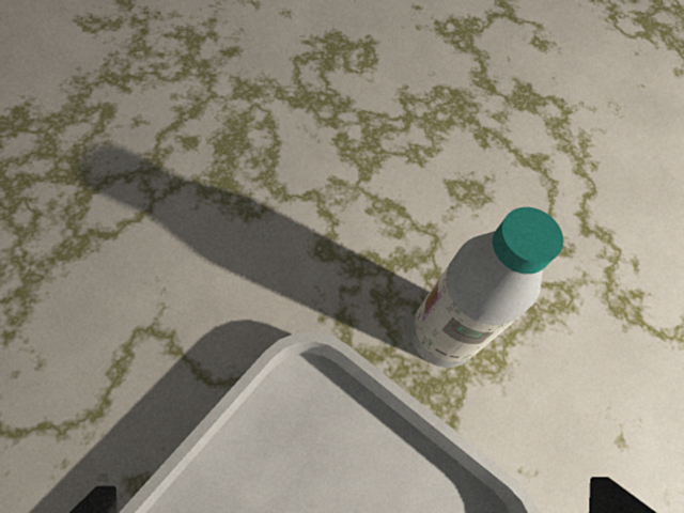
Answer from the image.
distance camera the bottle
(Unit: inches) 11.2 inches
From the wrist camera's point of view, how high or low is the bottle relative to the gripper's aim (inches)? up by 1.1 inches
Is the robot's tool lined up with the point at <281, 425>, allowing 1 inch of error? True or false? false
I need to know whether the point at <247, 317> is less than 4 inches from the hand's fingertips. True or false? false
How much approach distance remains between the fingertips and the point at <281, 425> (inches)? 8.8 inches
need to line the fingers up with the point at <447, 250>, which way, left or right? right
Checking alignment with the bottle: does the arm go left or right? right
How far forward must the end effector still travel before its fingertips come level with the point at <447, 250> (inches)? 11.8 inches
